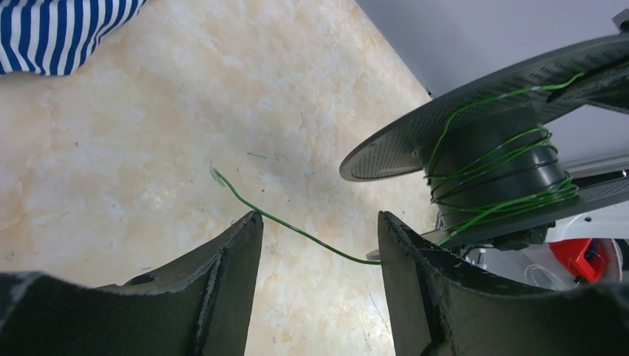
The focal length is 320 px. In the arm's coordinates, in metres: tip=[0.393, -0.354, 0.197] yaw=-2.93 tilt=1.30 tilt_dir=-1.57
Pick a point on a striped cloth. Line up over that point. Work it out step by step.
Striped cloth: at (53, 30)
Where the gripper would land: (201, 257)
Gap right in the picture ≈ -0.138 m
Gap up in the picture ≈ 0.145 m
Picture right, in the arm's axes = (cos(yaw), sin(yaw)) = (cos(-2.93), sin(-2.93)) = (-0.978, -0.210)
Picture up, in the arm's axes = (-sin(yaw), cos(yaw)) = (0.210, -0.978)
Move = gap right × picture right + gap up × picture up = -0.138 × (-0.978, -0.210) + 0.145 × (0.210, -0.978) = (0.165, -0.113) m
Goal = tip + move = (0.393, -0.354) + (0.165, -0.113) = (0.558, -0.467) m
Distance to move = √(0.165² + (-0.113)²) = 0.200 m
Lined up already (within 0.02 m)? 0.200 ≥ 0.02, so no
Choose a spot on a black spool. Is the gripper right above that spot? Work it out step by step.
Black spool: at (531, 172)
Where the gripper would land: (201, 257)
Gap right in the picture ≈ 0.115 m
Gap up in the picture ≈ 0.034 m
Picture right, in the arm's axes = (cos(yaw), sin(yaw)) = (cos(-2.93), sin(-2.93)) = (-0.978, -0.210)
Picture up, in the arm's axes = (-sin(yaw), cos(yaw)) = (0.210, -0.978)
Move = gap right × picture right + gap up × picture up = 0.115 × (-0.978, -0.210) + 0.034 × (0.210, -0.978) = (-0.105, -0.057) m
Goal = tip + move = (0.393, -0.354) + (-0.105, -0.057) = (0.288, -0.411) m
Distance to move = √((-0.105)² + (-0.057)²) = 0.119 m
Lined up (within 0.02 m)? 0.119 ≥ 0.02, so no
